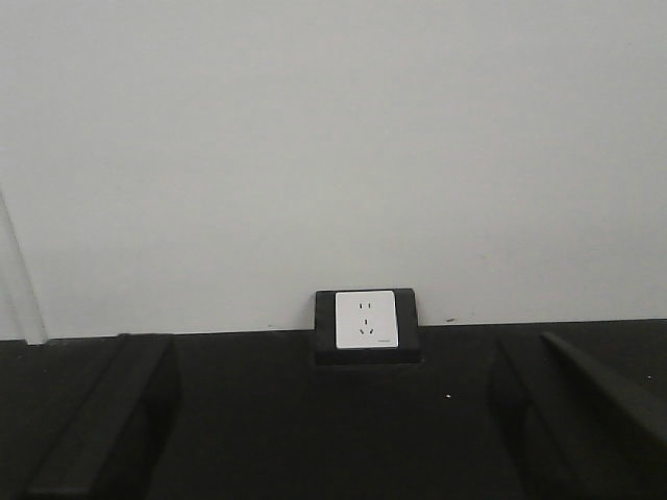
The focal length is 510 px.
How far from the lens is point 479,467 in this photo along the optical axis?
55.2 cm

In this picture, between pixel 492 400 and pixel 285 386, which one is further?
pixel 285 386

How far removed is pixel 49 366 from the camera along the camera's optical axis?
2.450 ft

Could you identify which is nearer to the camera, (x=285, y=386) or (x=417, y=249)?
(x=285, y=386)

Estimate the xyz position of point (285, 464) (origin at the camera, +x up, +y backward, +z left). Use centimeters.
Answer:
(-25.3, -56.8, 5.2)

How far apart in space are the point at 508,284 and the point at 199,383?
1.504 feet

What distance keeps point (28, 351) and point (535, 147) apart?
78.4cm

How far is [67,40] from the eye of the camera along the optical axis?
0.63 m

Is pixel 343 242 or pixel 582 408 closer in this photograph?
pixel 582 408

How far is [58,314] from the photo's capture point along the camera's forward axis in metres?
0.79

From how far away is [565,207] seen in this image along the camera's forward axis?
2.318ft

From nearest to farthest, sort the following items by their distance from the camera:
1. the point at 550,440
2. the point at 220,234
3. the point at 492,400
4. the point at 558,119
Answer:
the point at 550,440
the point at 492,400
the point at 558,119
the point at 220,234

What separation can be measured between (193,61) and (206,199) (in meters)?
0.18

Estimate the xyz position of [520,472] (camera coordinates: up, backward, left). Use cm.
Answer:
(-4.3, -9.4, -3.4)

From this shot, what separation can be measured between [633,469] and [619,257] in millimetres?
755

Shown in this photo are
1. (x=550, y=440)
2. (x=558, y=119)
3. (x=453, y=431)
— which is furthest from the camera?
(x=558, y=119)

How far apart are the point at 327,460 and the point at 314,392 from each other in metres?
0.11

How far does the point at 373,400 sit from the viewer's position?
0.65 metres

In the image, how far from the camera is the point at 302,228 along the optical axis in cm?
72.8

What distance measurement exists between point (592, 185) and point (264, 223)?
1.469ft

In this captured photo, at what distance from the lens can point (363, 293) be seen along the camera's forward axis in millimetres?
745

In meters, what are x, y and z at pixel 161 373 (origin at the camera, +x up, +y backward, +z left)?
(-0.029, -0.106, 0.035)

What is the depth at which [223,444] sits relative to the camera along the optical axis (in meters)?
0.60
